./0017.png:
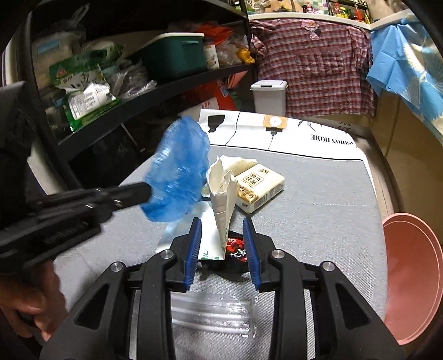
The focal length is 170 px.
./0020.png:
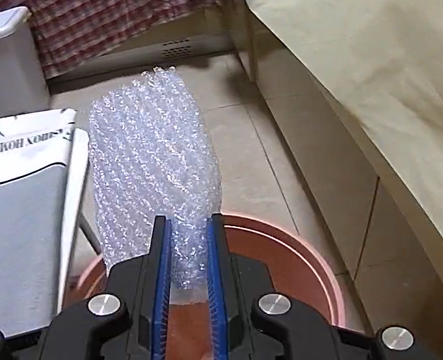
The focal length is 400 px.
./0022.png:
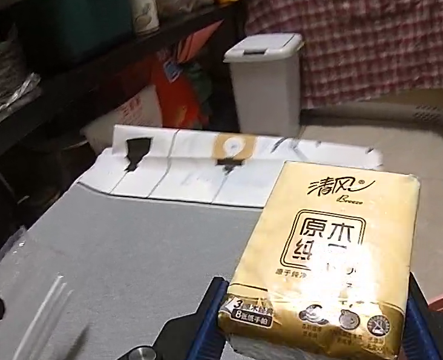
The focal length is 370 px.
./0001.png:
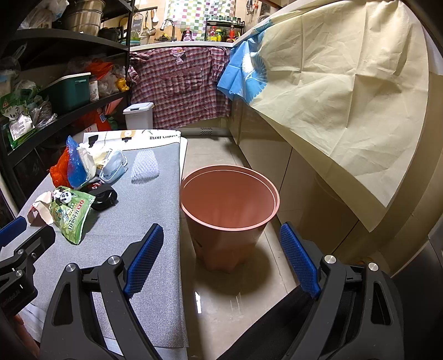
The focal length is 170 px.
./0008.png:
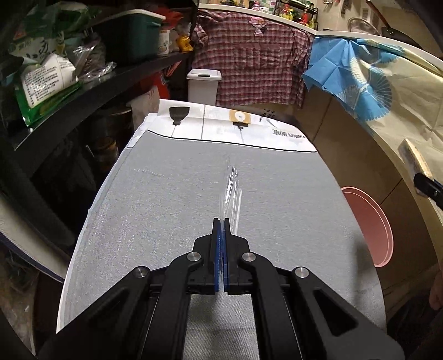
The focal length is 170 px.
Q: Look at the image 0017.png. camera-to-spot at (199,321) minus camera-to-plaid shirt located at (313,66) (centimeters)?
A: -62.0
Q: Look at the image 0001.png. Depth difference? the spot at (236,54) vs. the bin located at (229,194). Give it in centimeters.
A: 23.3
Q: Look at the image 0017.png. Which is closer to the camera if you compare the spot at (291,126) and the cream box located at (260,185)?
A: cream box located at (260,185)
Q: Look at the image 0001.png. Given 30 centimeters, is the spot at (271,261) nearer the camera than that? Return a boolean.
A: False
